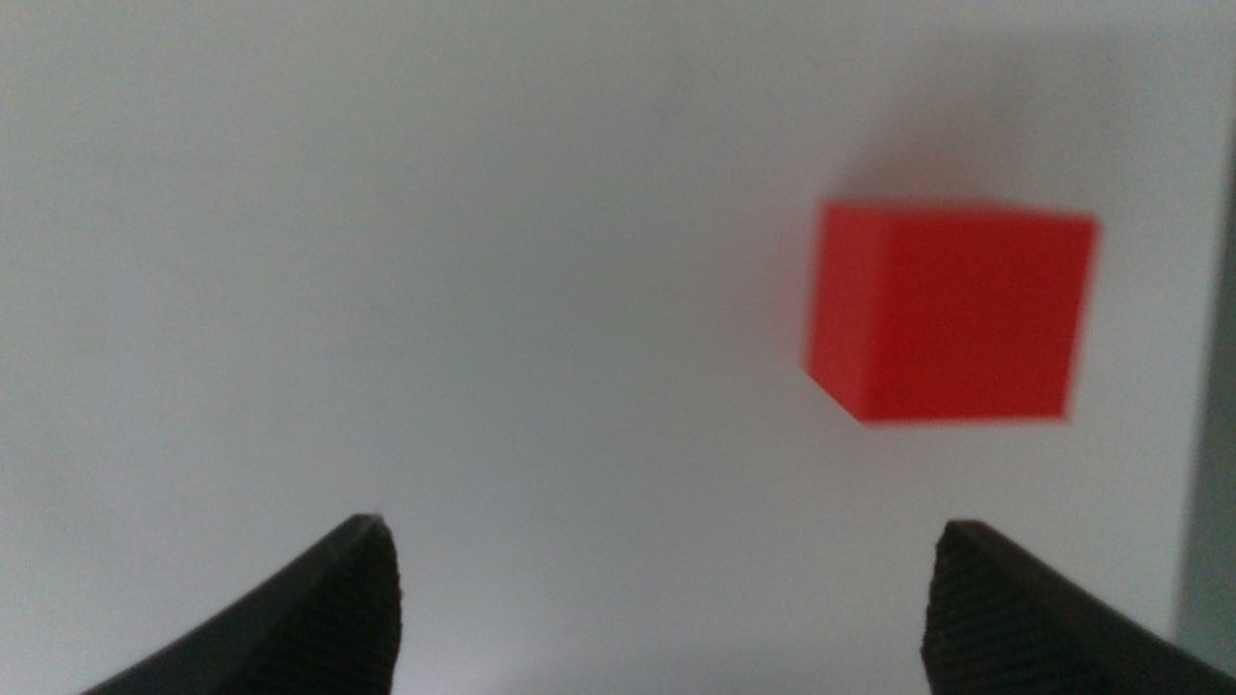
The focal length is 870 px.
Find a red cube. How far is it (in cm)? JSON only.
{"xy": [953, 313], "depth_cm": 19.6}
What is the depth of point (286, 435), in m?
0.239
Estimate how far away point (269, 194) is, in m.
0.225
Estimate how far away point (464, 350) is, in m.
0.238
